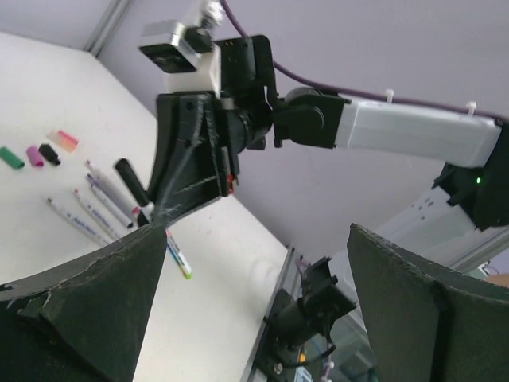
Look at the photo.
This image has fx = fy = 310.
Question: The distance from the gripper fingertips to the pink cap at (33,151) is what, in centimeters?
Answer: About 40.4 cm

